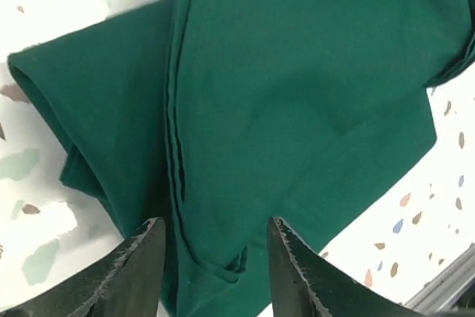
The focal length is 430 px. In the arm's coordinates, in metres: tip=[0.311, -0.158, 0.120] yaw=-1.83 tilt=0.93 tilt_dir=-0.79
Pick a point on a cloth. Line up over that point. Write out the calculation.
Cloth: pixel (259, 94)
Going straight down, the gripper lands at: (152, 198)
Gap right in the picture ≈ 0.055 m
Gap up in the picture ≈ 0.048 m
Picture right, in the arm's axes = (cos(yaw), sin(yaw)) = (cos(-1.83), sin(-1.83)) = (-0.256, -0.967)
Picture up, in the arm's axes = (-sin(yaw), cos(yaw)) = (0.967, -0.256)
Move = gap right × picture right + gap up × picture up = 0.055 × (-0.256, -0.967) + 0.048 × (0.967, -0.256) = (0.032, -0.065) m
Target = tip + move = (0.311, -0.158) + (0.032, -0.065) = (0.343, -0.223) m
Length of the move = √(0.032² + (-0.065)²) = 0.072 m
Already lined up (within 0.02 m)? 0.072 ≥ 0.02, so no
